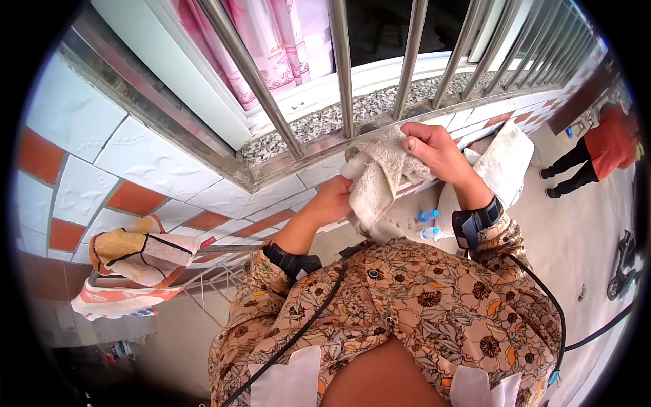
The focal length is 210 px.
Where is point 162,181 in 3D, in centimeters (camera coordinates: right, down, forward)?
(-26.3, -4.0, 24.2)

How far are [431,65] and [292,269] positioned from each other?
1.903 feet

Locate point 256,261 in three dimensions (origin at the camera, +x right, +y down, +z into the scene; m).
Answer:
(-0.126, 0.091, 0.322)

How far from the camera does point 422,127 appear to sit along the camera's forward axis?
0.775ft

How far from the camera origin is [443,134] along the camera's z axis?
222mm

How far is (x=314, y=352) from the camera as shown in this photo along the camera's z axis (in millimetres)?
144

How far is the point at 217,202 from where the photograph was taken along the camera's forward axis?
1.223 feet

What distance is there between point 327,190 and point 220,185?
186mm

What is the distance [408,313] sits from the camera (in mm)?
178

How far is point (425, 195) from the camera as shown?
1323 millimetres

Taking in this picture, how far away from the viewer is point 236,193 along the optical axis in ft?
1.239

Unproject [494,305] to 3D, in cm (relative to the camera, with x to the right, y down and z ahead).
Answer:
(16.2, 9.8, 14.2)

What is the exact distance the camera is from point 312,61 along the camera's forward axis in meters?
0.356

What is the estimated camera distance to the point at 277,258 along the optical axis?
310mm

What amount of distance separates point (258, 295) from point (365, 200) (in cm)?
22.1

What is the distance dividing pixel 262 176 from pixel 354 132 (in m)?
0.202
